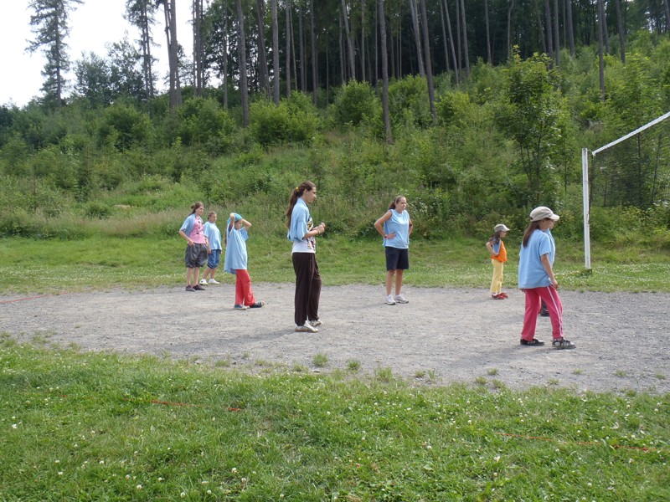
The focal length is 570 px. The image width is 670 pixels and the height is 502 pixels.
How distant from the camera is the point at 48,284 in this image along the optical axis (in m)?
15.2

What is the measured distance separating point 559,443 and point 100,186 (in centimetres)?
3071

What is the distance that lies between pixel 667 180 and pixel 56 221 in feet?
74.4

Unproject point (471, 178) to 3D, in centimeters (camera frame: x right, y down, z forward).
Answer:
(541, -288, 2272)

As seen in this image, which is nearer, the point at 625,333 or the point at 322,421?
the point at 322,421

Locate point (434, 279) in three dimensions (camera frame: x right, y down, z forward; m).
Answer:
(2.55, 0.74, 14.71)

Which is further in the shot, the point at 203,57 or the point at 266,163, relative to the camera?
the point at 203,57

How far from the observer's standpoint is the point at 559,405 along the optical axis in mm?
4688

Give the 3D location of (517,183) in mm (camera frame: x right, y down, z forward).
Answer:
(6959, -2576, 21844)

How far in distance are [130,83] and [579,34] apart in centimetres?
5038

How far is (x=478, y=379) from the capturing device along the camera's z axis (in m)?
5.64

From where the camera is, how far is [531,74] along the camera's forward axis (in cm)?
1928

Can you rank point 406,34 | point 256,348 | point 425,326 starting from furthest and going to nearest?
point 406,34 > point 425,326 > point 256,348

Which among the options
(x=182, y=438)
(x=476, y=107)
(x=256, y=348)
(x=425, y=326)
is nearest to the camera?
(x=182, y=438)

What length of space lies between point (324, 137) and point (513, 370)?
30.9 metres

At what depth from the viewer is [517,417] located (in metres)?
4.42

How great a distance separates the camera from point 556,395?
16.4 ft

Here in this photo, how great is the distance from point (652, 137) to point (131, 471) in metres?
17.4

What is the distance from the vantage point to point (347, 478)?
365 centimetres

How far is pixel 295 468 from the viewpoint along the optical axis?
3775 mm

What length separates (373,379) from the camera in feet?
18.7

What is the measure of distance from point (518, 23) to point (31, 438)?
65.0 meters

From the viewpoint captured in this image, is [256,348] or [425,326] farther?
[425,326]
